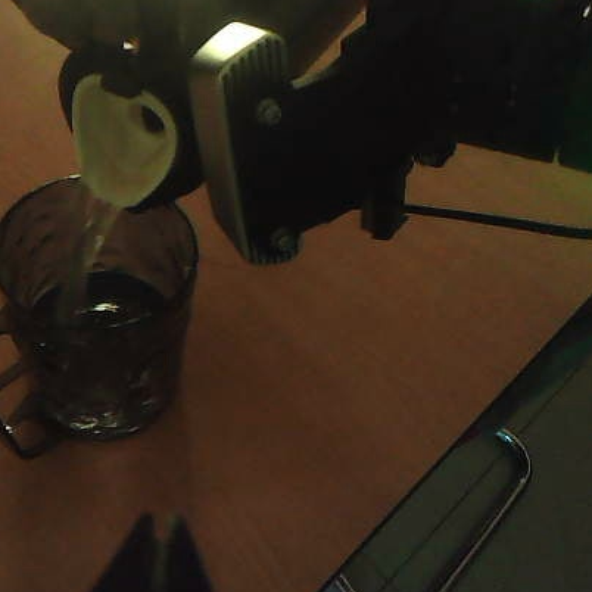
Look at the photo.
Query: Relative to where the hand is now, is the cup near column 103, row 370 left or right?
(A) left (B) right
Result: A
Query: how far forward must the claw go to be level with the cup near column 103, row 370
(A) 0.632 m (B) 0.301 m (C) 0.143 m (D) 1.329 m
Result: C
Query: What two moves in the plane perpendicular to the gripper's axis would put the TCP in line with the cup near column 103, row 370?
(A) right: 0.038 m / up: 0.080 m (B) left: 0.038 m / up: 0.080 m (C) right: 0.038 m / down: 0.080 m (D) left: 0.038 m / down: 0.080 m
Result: D
